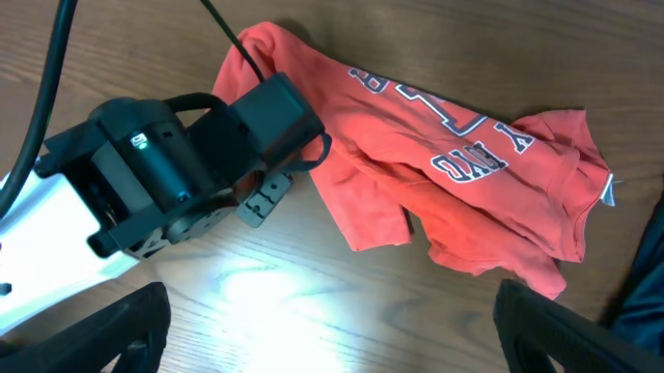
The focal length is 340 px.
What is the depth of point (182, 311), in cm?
46.3
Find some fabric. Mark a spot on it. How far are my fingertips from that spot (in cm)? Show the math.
Where the fingertips would meet: at (328, 308), depth ≈ 9.5 cm
Fabric: at (499, 182), depth ≈ 37.7 cm
Ahead = object depth - fingertip depth = 37.7 - 9.5 = 28.2 cm
Right of the fingertips ≈ 19.2 cm
Down from the fingertips ≈ -3.7 cm
Distance = √(ahead² + right² + down²) = √(28.2² + 19.2² + (-3.7)²) = 34.3 cm
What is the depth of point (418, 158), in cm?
38.7
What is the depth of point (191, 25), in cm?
46.9
